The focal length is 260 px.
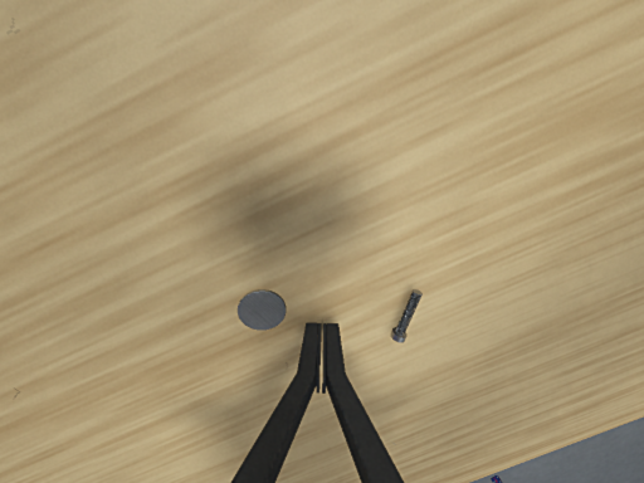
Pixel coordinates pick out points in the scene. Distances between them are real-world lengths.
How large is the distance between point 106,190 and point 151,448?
15.2 cm

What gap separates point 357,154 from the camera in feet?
0.332

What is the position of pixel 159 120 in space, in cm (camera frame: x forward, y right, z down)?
(8.9, -5.5, -4.1)

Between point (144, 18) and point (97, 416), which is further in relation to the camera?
point (97, 416)

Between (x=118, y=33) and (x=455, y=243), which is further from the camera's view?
(x=455, y=243)

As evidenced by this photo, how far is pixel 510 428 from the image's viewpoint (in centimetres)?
19.1

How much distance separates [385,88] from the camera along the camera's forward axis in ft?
0.307

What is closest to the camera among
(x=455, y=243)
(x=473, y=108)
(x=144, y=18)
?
(x=144, y=18)

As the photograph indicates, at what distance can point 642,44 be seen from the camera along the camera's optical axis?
3.85 inches

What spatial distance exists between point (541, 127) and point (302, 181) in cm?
9.8

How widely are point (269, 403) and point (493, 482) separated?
2367 millimetres

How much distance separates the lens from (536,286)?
0.457ft

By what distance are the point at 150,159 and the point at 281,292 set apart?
0.073m

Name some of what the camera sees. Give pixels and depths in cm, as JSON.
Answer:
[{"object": "bolt", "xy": [405, 317], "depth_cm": 13.0}, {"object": "coin", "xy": [262, 310], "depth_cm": 12.2}]

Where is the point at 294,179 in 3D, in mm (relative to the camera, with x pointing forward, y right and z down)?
(102, -10, -24)

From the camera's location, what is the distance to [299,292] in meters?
0.123

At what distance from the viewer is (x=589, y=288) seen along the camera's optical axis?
0.475ft

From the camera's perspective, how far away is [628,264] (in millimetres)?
141
